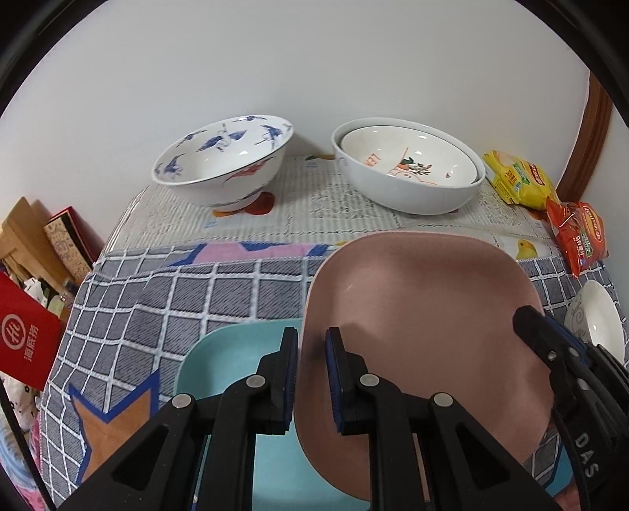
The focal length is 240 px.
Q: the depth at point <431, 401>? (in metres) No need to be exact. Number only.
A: 0.06
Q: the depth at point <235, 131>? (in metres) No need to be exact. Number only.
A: 0.30
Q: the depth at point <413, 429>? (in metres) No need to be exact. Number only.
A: 0.06
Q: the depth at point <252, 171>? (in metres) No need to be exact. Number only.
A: 0.22
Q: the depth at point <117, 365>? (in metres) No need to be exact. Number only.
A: 0.15
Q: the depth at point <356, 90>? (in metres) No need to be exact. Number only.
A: 0.28
